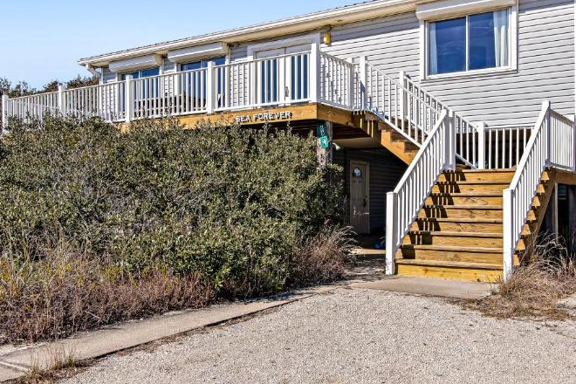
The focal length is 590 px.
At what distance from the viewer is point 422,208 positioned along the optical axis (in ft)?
29.0

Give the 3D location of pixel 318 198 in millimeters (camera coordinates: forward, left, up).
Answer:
(8909, -474, -98)

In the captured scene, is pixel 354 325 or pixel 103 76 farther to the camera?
pixel 103 76

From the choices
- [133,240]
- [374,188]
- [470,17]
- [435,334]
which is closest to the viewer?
[435,334]

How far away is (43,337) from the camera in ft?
16.2

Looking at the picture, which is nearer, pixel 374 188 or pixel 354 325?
pixel 354 325

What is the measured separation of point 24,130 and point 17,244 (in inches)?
213

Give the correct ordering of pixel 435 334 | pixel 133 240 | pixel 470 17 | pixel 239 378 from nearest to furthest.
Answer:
1. pixel 239 378
2. pixel 435 334
3. pixel 133 240
4. pixel 470 17

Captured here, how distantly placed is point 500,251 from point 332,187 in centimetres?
295

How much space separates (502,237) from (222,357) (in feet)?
15.9

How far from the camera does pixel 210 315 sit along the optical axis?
5666 mm

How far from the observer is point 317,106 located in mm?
10290

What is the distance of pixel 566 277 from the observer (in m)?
7.23

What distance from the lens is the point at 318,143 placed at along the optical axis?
10.3m

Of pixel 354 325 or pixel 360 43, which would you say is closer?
pixel 354 325

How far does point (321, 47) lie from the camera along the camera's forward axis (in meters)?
13.6

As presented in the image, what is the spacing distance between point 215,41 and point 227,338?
10.9m

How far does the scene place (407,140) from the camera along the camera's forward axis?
10658mm

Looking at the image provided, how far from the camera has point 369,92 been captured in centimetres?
1100

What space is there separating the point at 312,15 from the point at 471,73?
3.80 metres

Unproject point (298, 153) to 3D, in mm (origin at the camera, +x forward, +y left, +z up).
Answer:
(9198, -164, 602)

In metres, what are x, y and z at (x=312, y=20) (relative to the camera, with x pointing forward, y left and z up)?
(13.16, -0.56, 3.80)

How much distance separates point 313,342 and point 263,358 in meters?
0.57
